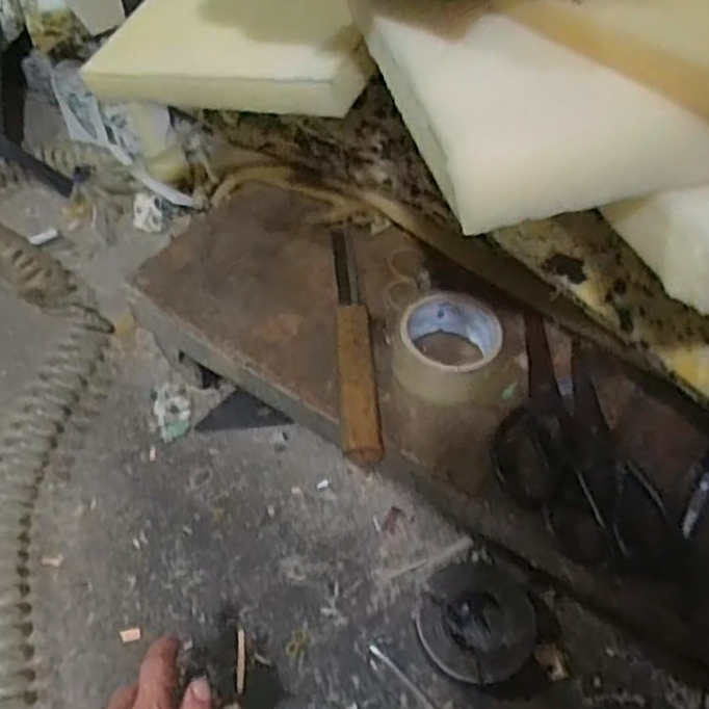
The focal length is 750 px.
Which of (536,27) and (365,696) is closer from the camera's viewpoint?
(536,27)

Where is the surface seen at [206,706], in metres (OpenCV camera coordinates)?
(-0.089, 0.212, 0.450)

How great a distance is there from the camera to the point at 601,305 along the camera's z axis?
551 mm

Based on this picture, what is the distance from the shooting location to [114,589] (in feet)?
2.391

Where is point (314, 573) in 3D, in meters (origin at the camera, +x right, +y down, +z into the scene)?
(-0.040, 0.219, 0.748)

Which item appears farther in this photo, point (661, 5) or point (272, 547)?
point (272, 547)

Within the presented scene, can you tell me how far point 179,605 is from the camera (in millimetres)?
722

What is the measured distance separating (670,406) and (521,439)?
0.142 metres

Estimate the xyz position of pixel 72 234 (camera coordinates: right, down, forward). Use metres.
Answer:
(-0.398, -0.169, 1.055)

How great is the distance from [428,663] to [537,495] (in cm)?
21.4

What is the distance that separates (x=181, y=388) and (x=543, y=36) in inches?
23.97

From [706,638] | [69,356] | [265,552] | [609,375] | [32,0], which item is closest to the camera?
[706,638]

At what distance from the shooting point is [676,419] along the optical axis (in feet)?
2.125

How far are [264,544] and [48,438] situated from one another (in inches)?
10.79

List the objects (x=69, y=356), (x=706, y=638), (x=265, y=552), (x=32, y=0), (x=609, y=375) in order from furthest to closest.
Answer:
(x=32, y=0) > (x=69, y=356) > (x=265, y=552) > (x=609, y=375) > (x=706, y=638)

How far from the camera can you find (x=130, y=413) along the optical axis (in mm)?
856

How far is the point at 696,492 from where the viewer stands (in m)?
0.605

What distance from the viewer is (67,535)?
30.24 inches

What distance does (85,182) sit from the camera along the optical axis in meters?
1.041

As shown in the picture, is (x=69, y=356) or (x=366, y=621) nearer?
(x=366, y=621)

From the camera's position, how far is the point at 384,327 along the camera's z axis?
2.323 ft

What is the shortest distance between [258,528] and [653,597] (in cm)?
39.1

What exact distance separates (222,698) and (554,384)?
1.344ft
